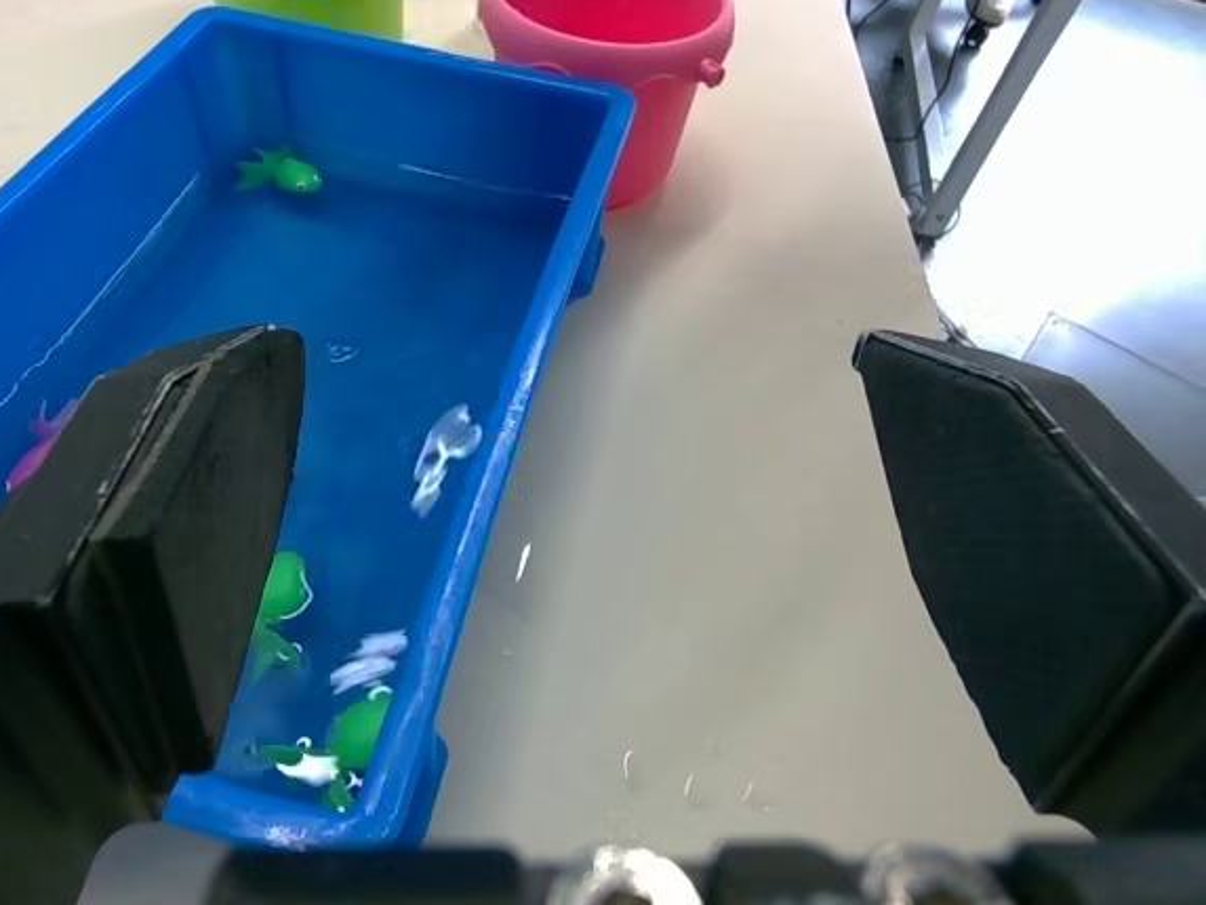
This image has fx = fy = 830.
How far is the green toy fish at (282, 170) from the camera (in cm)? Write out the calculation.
Physical size ≈ 3.7 cm
Opposite edges: (238, 167), (317, 173)
Size in the image = √((317 - 238)² + (173 - 167)²) = 79 px
Distance from the camera = focal length · physical size / size in the image = 830 · 3.7 / 79 = 38.9 cm
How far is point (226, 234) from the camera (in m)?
0.36
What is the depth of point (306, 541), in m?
0.27
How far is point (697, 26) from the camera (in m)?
0.41
